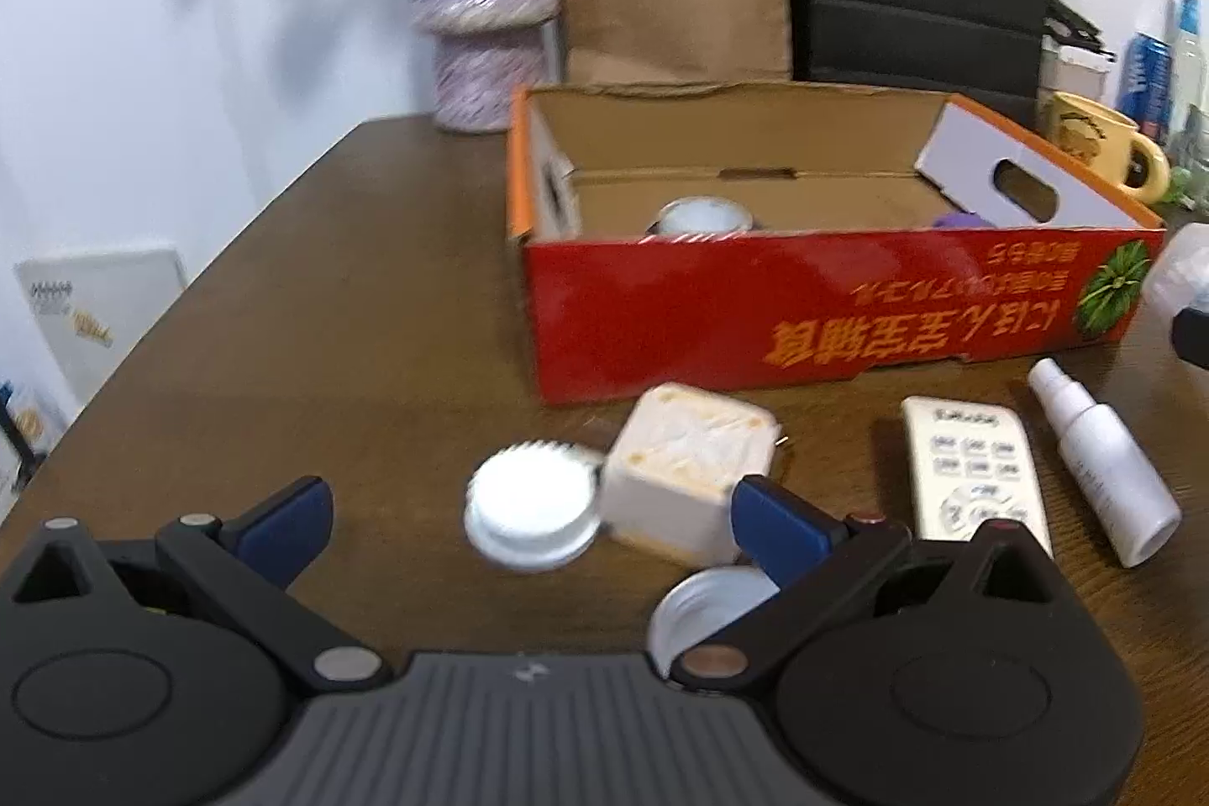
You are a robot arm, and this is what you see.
- To push the cream cube @ x=685, y=472 closer to the remote, which way in the camera image should the gripper shove it, left or right?
= right
- Is the part of the red cardboard box @ x=832, y=321 lost if only the left half of the frame is kept?
= yes
- Measuring how far the tape roll is from the remote, with the tape's end hooked on the tape roll, which way does the tape run across the photo: left or right?
= right
- Between saying the red cardboard box @ x=832, y=321 is on the photo's right and saying it is on the photo's left, which is accurate, the first or the second?
= the first
- First claim: the tape roll is nearer the camera than the cream cube @ x=685, y=472. Second claim: the cream cube @ x=685, y=472 is nearer the camera than the tape roll. Which is false, the second claim or the first claim?
= the first claim
